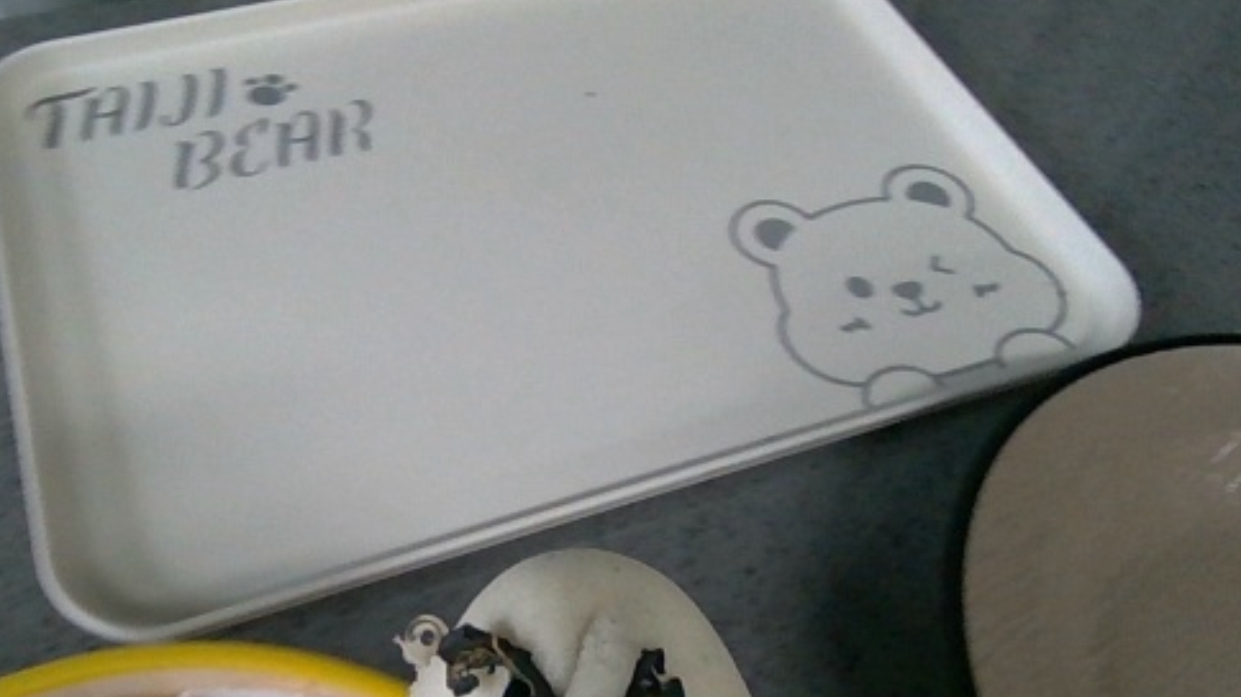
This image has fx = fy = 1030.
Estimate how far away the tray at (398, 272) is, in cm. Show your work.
Actual span ≈ 39.4 cm
Edge pixels: (7, 358), (1034, 171)
Apparent span = √((1034 − 7)² + (358 − 171)²) = 1044 px
Distance = focal length × actual span ÷ apparent span = 1030 × 39.4 ÷ 1044 = 38.9 cm
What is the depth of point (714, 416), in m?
0.34
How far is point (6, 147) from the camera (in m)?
0.39
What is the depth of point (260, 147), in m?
0.41
